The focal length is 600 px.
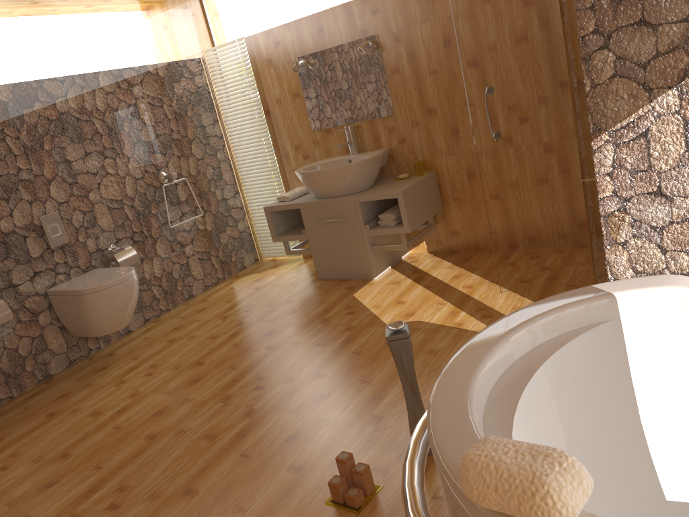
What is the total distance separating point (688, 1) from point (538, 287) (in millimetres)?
1607

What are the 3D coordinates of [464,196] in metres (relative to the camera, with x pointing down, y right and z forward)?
(-0.41, 0.79, 3.94)

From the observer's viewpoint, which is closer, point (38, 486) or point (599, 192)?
point (599, 192)

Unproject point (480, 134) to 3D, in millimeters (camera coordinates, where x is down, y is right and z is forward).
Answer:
(-610, 670, 2948)

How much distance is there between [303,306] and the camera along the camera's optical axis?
12.4ft

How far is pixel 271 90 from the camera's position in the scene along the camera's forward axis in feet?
14.7

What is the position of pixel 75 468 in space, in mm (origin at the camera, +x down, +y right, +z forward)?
(888, -1141, 2528)

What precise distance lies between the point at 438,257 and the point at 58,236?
244 centimetres

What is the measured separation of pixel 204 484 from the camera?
2.19m

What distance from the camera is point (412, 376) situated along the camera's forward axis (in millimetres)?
1972

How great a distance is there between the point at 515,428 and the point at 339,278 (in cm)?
295

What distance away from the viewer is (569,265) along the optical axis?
3.26 m

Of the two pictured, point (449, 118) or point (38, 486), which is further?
point (449, 118)

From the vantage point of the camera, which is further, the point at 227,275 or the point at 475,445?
the point at 227,275

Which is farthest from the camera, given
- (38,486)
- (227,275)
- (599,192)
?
(227,275)

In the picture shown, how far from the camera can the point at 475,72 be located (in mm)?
2874

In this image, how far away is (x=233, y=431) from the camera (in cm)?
250

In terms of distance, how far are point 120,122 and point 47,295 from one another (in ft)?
4.13

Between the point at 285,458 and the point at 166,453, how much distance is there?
569 mm

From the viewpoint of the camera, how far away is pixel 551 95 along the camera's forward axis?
3.01 meters

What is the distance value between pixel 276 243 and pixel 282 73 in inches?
54.5

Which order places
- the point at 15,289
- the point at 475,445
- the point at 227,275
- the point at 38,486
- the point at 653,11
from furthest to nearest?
the point at 227,275 > the point at 15,289 > the point at 38,486 > the point at 653,11 > the point at 475,445

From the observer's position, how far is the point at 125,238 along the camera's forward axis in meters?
4.07
